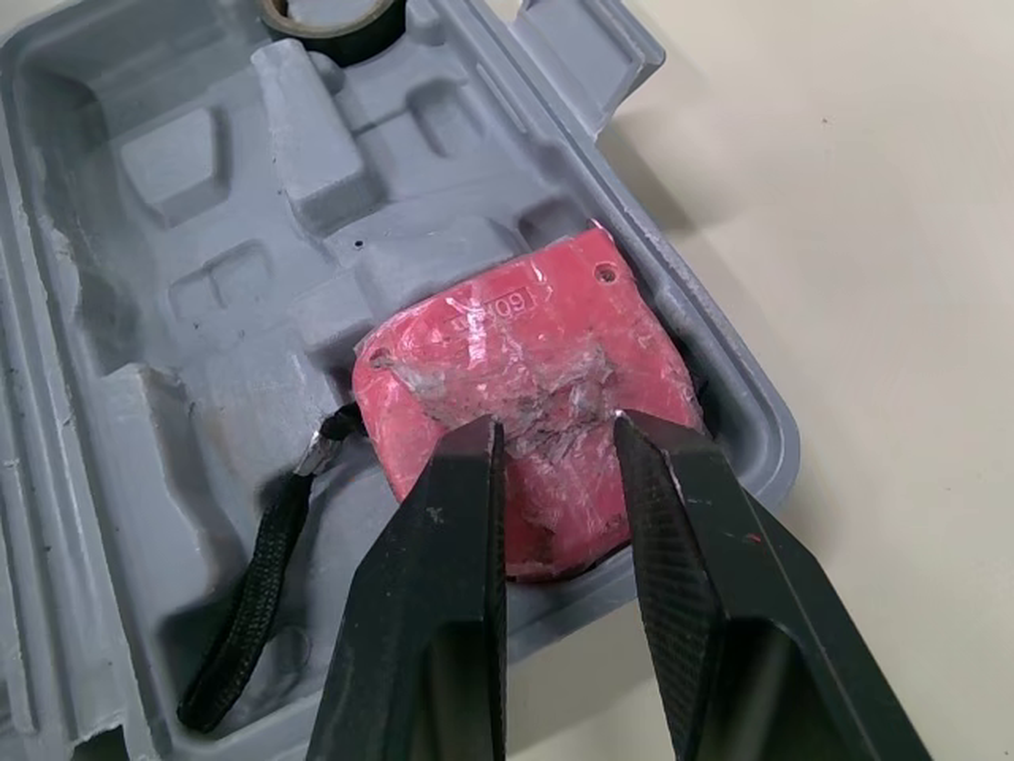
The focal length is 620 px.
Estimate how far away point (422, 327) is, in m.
0.108
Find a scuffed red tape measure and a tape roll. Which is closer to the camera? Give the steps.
Scuffed red tape measure: at (547, 344), depth: about 10.4 cm
Tape roll: at (354, 40), depth: about 15.5 cm
Compare the depths: 10.4 < 15.5
Answer: scuffed red tape measure
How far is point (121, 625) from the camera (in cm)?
10.2
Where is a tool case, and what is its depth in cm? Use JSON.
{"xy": [227, 202], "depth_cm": 14.4}
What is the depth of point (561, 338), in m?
0.104
